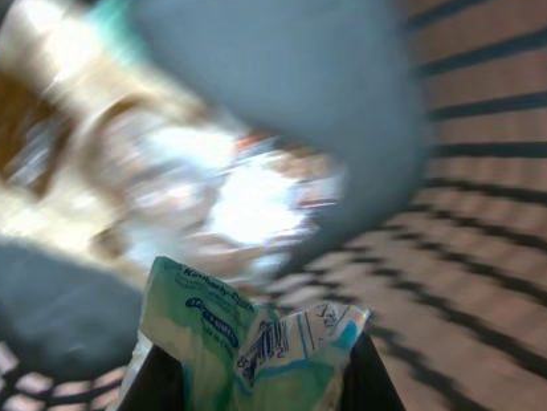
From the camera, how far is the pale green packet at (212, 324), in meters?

0.081 meters

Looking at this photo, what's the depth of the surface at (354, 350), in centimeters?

7.6 centimeters

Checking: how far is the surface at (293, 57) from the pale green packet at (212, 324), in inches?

11.0 inches

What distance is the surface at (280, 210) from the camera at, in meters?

0.296 meters

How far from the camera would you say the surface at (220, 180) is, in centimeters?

28.0 centimeters

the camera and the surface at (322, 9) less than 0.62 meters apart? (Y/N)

Y

